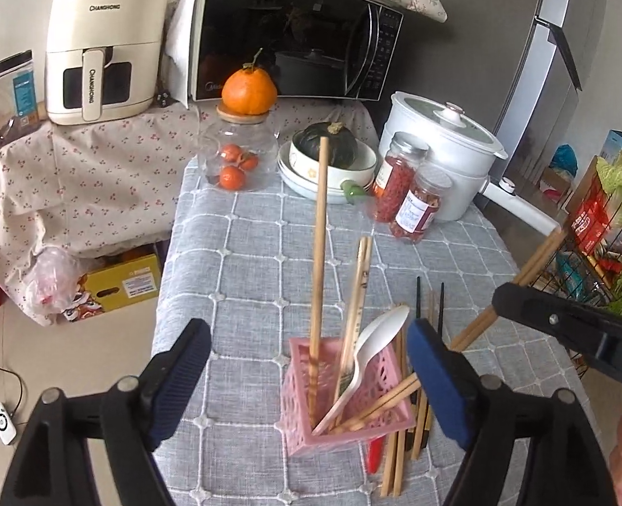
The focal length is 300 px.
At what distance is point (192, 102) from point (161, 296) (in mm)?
356

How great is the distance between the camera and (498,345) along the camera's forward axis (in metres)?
0.345

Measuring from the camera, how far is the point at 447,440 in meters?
0.241

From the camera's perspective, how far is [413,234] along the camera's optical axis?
0.447 meters

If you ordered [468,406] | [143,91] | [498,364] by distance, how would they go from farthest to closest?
1. [143,91]
2. [498,364]
3. [468,406]

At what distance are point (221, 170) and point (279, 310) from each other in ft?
0.820

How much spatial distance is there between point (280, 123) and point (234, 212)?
27.9cm

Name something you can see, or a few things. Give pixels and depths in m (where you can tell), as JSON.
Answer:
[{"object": "pink basket", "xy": [306, 429], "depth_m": 0.151}, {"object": "long chopstick", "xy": [318, 250]}, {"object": "bench", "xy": [272, 241], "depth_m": 0.397}]

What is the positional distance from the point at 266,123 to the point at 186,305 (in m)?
0.295

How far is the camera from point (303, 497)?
7.33 inches

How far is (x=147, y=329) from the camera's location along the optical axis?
0.572 metres

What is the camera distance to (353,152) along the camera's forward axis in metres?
0.462

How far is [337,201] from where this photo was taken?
0.475 m

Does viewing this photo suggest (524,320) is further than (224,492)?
No

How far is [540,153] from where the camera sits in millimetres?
772

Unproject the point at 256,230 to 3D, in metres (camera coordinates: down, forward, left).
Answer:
(-0.032, 0.405, 0.075)

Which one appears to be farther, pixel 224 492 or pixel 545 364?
pixel 545 364

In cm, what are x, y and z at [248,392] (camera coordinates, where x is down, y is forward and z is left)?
(13.0, 25.1, 5.8)
